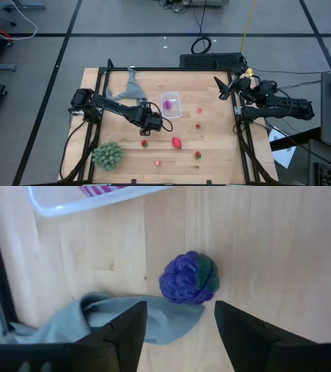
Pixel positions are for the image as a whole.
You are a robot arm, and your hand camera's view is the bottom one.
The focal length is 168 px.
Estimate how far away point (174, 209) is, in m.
0.173
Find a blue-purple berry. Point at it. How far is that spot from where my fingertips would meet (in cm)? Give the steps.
Where the fingertips would meet: at (182, 309), depth ≈ 11.0 cm
Blue-purple berry: at (190, 284), depth ≈ 13.7 cm
Forward = object depth − fingertip depth = 13.7 − 11.0 = 2.7 cm
Right of the fingertips ≈ 0.9 cm
Down from the fingertips ≈ -1.6 cm
Distance = √(forward² + right² + down²) = √(2.7² + 0.9² + (-1.6)²) = 3.3 cm
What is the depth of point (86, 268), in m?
0.237
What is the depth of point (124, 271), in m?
0.213
